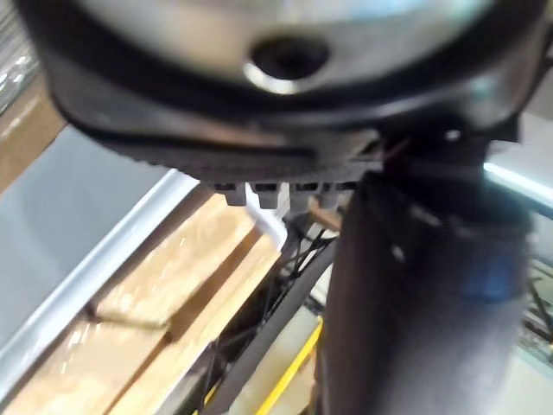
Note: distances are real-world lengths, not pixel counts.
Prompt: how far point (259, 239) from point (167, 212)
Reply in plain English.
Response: Going straight from point (259, 239) to point (167, 212) covers 230 millimeters.

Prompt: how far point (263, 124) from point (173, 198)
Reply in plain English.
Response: Going straight from point (263, 124) to point (173, 198) covers 288 millimeters.

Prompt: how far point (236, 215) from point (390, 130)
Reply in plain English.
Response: Going straight from point (236, 215) to point (390, 130) covers 382 millimeters.

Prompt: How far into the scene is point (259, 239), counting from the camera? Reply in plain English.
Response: The camera is separated from point (259, 239) by 514 millimeters.

